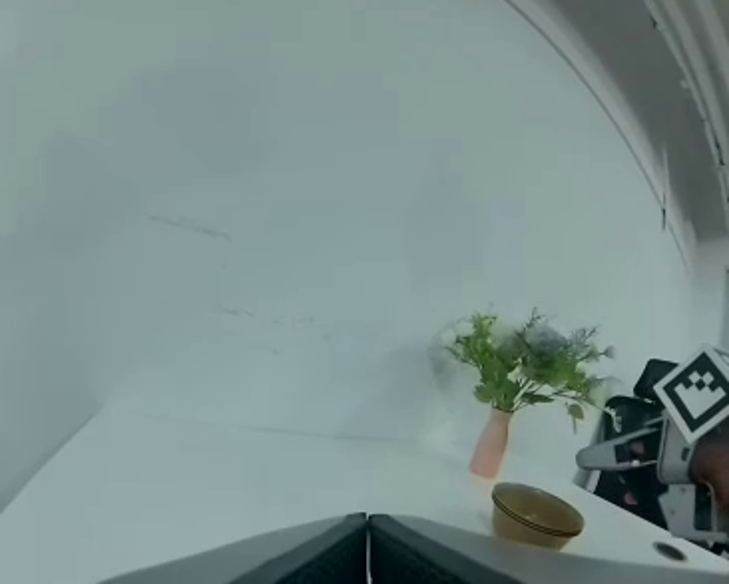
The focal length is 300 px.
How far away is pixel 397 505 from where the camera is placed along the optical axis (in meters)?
0.319

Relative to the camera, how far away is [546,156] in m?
0.842

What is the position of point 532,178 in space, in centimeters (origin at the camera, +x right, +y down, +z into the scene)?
(47.1, -34.1, 80.1)

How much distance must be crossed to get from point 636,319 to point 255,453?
5.524 feet

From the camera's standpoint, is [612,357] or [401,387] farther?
[401,387]

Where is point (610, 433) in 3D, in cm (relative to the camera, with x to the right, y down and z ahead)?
(106.2, 54.8, 96.7)

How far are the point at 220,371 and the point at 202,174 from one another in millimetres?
319

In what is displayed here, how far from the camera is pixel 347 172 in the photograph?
1.835 ft

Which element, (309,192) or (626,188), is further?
(626,188)

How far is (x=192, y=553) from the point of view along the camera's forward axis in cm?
15.9

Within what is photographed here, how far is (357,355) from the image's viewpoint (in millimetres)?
549

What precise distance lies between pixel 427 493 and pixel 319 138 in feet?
2.037

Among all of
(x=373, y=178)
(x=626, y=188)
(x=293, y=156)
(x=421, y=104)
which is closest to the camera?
(x=293, y=156)

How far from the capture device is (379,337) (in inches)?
22.42

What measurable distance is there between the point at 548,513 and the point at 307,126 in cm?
71.5

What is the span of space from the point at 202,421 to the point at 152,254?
0.278 metres

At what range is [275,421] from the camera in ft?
1.567

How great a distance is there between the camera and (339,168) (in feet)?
1.811

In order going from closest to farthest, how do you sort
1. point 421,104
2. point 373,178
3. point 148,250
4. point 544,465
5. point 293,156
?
1. point 148,250
2. point 293,156
3. point 373,178
4. point 421,104
5. point 544,465

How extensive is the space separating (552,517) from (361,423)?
0.370 meters

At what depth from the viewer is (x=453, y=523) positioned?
29.7 centimetres

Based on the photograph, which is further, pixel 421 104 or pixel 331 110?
pixel 421 104

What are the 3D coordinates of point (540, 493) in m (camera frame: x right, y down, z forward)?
(0.244, 0.261, 0.310)
